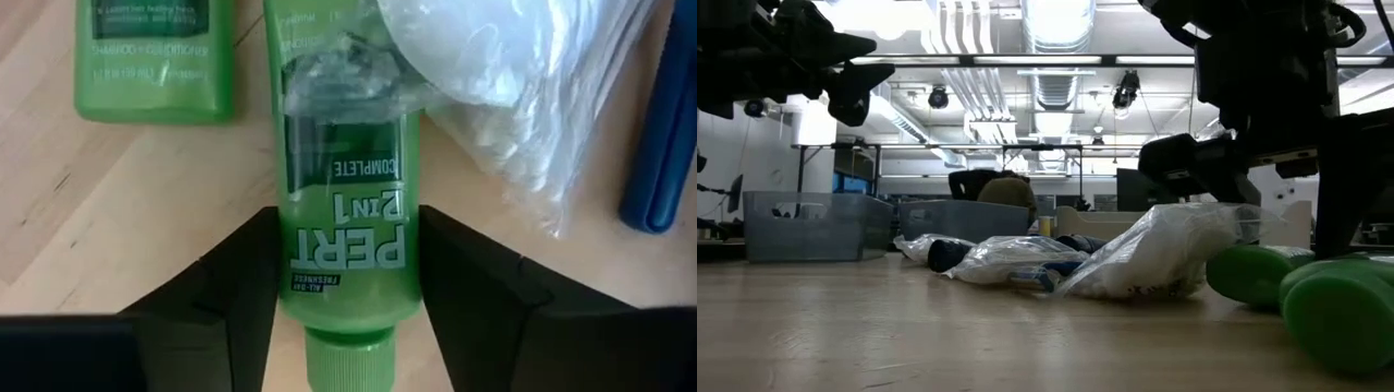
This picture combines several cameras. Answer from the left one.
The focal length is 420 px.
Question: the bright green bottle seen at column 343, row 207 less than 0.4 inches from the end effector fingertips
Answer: nope

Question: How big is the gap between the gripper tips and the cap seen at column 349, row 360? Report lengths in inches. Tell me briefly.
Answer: 1.2 inches away.

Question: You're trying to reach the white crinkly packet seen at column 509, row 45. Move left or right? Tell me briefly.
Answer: The answer is right.

